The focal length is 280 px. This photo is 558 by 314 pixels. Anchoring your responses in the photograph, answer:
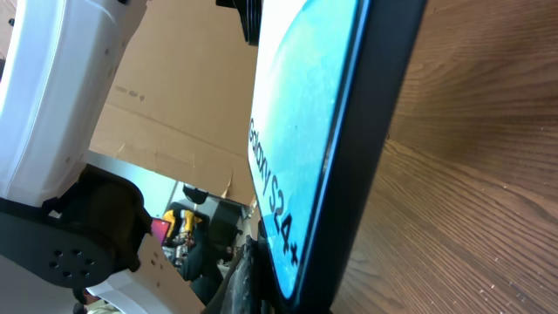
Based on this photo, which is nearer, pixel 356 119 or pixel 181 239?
pixel 356 119

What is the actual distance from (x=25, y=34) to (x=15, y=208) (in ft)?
0.417

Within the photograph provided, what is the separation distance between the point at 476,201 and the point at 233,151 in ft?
2.200

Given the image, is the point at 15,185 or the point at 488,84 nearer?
the point at 15,185

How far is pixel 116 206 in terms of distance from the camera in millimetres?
263

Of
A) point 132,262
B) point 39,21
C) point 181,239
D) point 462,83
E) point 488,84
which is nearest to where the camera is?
point 39,21

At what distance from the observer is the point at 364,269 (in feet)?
1.248

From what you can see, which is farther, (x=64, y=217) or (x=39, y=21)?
(x=64, y=217)

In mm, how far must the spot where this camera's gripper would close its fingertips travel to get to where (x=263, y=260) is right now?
15

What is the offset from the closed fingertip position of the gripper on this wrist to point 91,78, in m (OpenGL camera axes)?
(-0.125, 0.087, -0.094)

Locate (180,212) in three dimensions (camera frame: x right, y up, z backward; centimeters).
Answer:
(-117.0, -68.7, -342.5)

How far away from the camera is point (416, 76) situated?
0.427m

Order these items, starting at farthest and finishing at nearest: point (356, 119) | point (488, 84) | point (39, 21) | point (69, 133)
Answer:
point (488, 84)
point (69, 133)
point (39, 21)
point (356, 119)

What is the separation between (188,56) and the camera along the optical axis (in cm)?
79.1

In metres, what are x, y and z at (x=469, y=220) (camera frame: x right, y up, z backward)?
(0.189, -0.063, -0.275)

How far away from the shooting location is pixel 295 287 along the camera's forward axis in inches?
2.14

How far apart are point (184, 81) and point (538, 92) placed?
29.58 inches

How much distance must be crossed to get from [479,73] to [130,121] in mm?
789

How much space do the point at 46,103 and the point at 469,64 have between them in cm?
42.5

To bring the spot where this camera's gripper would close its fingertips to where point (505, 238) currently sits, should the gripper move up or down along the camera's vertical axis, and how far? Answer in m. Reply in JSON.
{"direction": "down", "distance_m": 0.037}

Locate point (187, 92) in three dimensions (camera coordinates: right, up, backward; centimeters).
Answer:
(-25.2, 18.1, -80.3)

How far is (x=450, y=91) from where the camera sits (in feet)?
1.162

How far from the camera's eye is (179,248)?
250.1 centimetres

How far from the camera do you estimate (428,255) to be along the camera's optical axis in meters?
0.301

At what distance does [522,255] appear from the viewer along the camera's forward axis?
0.226 m

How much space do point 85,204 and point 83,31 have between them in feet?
0.482

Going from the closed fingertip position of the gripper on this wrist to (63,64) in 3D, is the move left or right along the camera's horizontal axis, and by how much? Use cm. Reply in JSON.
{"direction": "left", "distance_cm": 13.6}
